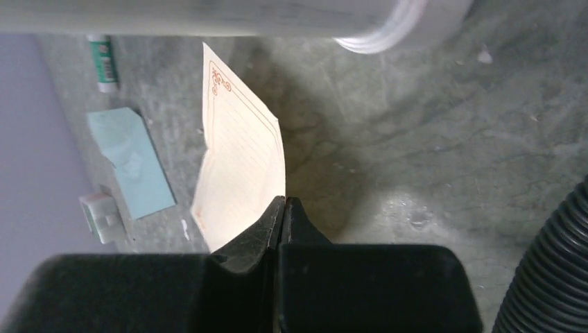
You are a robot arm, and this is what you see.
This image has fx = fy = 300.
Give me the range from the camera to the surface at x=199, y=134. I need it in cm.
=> 27.2 centimetres
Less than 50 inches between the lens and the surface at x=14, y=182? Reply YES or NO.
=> YES
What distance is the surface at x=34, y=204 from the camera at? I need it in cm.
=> 67.1 centimetres
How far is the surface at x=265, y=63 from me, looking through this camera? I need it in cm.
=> 18.6 centimetres
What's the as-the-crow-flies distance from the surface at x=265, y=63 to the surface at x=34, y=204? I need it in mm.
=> 768 millimetres
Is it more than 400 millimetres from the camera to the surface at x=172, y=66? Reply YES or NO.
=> NO
